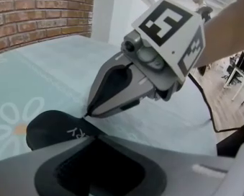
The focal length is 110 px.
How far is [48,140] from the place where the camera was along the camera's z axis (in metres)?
0.108

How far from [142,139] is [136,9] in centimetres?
222.5

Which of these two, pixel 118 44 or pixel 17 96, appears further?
pixel 118 44

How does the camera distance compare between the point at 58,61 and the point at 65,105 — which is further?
the point at 58,61

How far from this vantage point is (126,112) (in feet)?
0.804

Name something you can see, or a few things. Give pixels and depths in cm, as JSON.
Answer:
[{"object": "case", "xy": [50, 129], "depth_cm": 11.1}]

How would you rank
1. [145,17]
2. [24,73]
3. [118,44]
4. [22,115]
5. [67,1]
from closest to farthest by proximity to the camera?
[145,17] → [22,115] → [24,73] → [67,1] → [118,44]

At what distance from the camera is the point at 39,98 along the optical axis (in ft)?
0.627

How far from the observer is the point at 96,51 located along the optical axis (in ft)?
1.515

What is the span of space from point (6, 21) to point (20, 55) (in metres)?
0.228

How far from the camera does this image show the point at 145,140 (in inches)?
8.22

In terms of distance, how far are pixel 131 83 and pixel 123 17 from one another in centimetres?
107.4

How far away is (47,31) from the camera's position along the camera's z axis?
0.478 m

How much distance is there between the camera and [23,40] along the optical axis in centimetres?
36.7

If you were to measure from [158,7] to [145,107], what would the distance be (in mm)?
209

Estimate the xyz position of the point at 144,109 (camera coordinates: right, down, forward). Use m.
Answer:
(0.054, 0.027, 0.269)

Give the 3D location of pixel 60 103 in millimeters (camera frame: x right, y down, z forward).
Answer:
(-126, 14, 204)

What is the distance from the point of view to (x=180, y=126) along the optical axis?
26.3cm
